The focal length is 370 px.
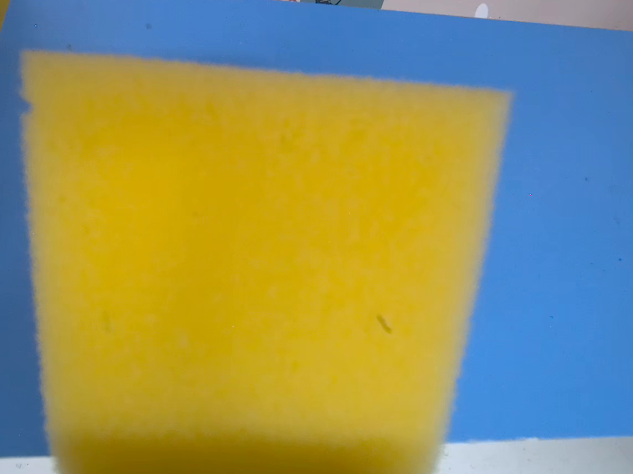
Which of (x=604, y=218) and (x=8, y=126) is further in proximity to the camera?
(x=604, y=218)

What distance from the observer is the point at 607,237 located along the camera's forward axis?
19.7cm

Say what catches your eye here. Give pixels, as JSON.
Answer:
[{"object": "yellow sponge", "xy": [260, 270]}]

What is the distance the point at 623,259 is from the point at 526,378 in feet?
0.25

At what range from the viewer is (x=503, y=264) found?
0.17 meters

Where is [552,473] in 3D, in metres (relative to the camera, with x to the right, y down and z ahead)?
(0.159, 0.155, 0.303)

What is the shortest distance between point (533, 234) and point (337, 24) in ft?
0.44

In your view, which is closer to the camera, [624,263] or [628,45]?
[624,263]

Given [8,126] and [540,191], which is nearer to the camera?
[8,126]

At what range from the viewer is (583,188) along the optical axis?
0.20 meters

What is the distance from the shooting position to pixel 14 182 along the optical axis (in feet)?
0.41

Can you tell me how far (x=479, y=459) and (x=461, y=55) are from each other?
24.8 cm

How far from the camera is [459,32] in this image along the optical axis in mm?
227

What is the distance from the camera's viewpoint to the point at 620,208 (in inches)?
8.11

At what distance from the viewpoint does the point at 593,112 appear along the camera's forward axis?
0.23m

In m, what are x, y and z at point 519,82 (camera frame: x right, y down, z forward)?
(0.102, -0.075, 0.223)

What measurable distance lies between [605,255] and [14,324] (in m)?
0.24

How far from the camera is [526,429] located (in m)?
0.15
